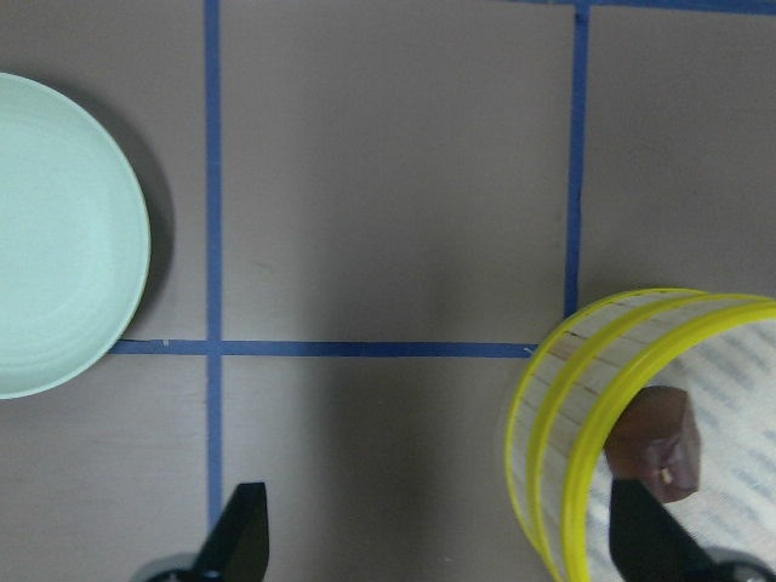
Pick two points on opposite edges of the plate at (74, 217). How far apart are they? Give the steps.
Physical span ≈ 16.6 cm
Opposite edges: (75, 104), (75, 375)
Apparent span = 375 - 104 = 271 px
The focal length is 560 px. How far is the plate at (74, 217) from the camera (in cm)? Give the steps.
Depth = focal length × physical span / apparent span = 560 × 16.6 / 271 = 34.3 cm
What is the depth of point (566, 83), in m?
0.38
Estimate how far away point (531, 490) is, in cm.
32.5
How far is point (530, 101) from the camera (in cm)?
38.0
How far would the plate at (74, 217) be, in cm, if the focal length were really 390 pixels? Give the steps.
Depth = focal length × physical span / apparent span = 390 × 16.6 / 271 = 23.9 cm
